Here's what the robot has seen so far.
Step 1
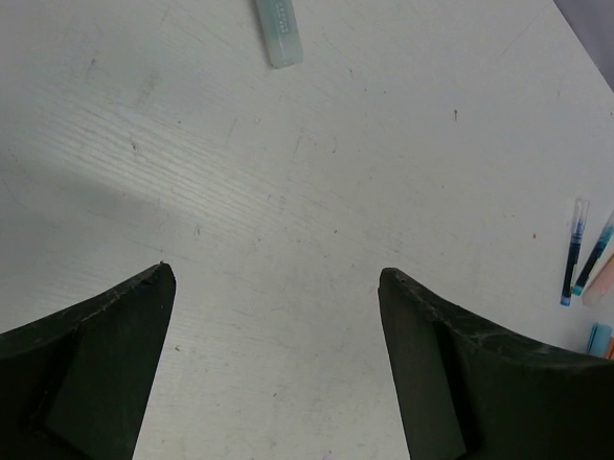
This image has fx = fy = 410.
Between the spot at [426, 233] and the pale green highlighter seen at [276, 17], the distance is 231 mm.
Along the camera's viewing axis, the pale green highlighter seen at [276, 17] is 256 mm out.
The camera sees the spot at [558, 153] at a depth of 488 mm.
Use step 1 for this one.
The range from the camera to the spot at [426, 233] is 388 mm.
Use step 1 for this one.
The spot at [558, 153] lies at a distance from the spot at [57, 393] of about 549 mm.
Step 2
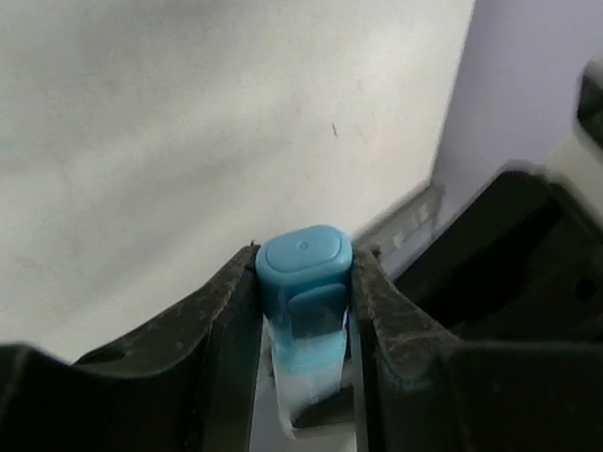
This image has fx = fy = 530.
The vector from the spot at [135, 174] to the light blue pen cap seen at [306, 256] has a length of 192 mm.
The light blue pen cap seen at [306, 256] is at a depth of 129 mm.
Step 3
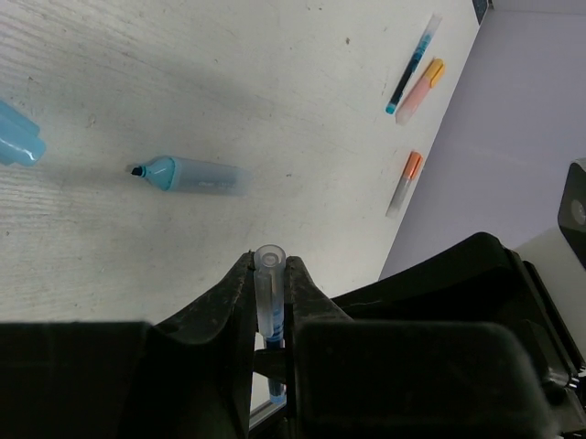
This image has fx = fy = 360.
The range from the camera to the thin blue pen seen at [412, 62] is 464 mm.
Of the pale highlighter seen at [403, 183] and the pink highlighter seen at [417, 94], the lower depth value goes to the pink highlighter.
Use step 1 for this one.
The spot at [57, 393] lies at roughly 76 mm from the camera.
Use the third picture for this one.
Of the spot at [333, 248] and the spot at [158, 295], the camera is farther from the spot at [333, 248].
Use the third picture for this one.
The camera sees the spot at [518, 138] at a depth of 633 mm.
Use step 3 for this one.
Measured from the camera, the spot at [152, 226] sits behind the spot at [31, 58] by 90 mm.
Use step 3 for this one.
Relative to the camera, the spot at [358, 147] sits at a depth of 447 mm.
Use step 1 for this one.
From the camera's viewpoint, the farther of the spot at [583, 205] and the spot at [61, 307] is the spot at [583, 205].
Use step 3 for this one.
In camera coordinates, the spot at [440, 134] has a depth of 705 mm.
